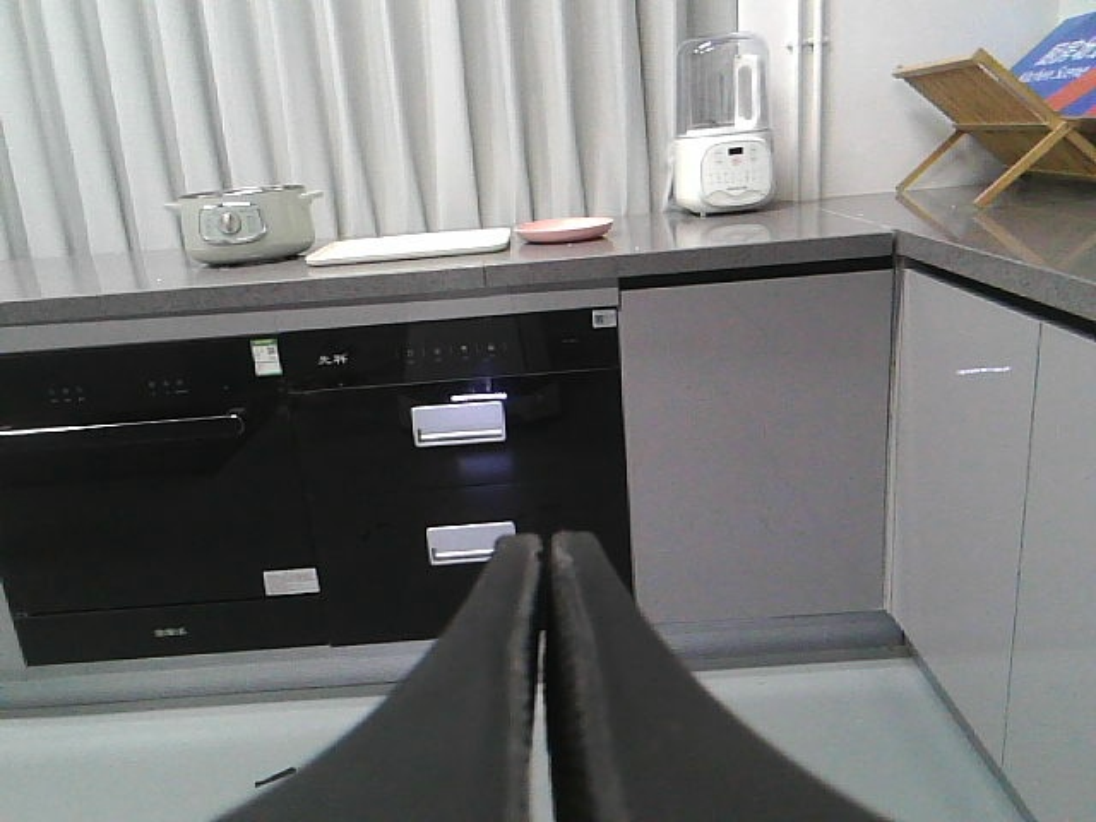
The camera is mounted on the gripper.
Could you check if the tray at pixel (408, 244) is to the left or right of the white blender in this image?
left
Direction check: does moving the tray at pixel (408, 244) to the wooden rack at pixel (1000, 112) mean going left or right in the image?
right
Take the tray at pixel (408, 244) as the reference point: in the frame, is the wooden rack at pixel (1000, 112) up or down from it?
up
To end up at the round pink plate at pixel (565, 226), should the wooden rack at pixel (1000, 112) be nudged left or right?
left
